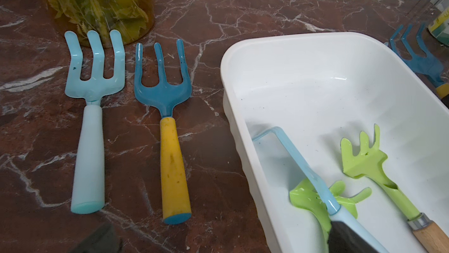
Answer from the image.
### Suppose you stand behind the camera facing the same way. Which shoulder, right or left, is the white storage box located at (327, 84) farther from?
left

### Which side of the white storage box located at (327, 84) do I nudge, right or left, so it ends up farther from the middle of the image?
left

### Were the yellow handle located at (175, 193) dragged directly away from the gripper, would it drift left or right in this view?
left

